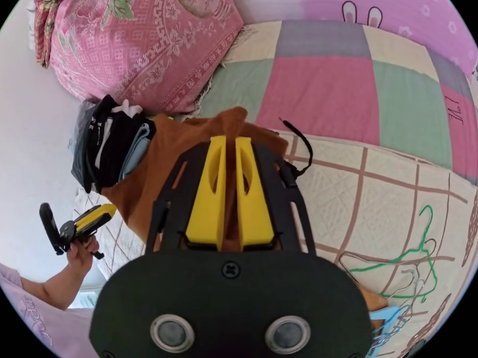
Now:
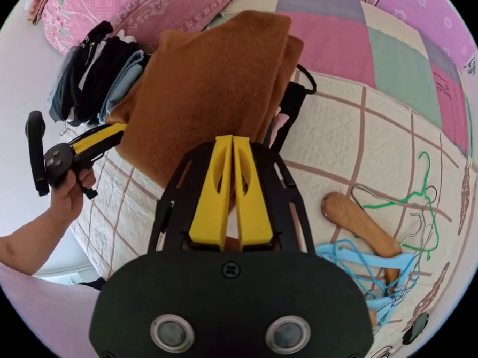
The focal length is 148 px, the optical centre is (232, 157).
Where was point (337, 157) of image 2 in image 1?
[328, 229]
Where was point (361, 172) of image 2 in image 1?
[351, 241]
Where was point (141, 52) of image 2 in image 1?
[146, 126]
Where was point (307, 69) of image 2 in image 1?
[304, 135]
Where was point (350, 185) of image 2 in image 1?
[338, 253]
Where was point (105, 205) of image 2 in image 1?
[127, 247]
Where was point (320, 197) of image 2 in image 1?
hidden
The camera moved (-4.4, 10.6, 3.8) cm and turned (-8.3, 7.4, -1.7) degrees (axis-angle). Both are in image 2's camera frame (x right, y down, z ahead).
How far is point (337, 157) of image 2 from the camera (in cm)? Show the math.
Same point in image 1: (328, 229)
Lens distortion: too large to triangulate
Estimated depth: about 23.2 cm
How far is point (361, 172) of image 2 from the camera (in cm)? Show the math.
Same point in image 1: (351, 241)
Lens distortion: too large to triangulate
Estimated depth: about 21.2 cm
